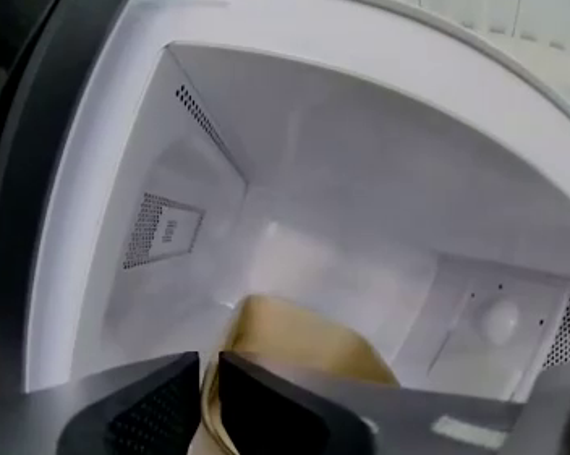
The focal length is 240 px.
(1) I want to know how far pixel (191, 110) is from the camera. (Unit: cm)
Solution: I'd say 10.2 centimetres.
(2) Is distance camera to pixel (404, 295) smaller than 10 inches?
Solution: No
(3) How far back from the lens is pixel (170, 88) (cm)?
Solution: I'd say 7.8 centimetres.
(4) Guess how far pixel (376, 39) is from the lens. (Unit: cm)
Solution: About 6.7 centimetres from the camera.
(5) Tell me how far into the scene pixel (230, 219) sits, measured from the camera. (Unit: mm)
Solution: Roughly 302 millimetres from the viewpoint.
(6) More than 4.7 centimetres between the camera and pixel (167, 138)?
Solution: Yes
